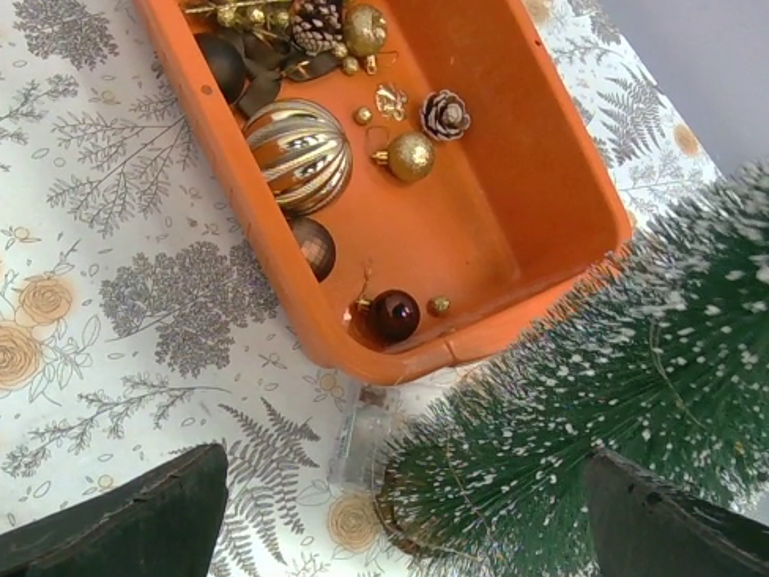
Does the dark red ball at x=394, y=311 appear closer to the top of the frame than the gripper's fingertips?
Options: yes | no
yes
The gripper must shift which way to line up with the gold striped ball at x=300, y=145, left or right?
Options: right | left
left
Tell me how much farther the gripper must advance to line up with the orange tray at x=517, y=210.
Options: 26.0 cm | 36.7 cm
36.7 cm
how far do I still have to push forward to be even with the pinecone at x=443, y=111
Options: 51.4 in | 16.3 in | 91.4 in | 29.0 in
16.3 in
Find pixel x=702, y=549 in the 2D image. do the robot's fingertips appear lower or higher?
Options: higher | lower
higher
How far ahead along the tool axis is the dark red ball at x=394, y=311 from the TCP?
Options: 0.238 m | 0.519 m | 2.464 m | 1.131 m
0.238 m
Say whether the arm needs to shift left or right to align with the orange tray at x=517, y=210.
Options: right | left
right
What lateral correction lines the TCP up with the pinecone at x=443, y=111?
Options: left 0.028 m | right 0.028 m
right 0.028 m
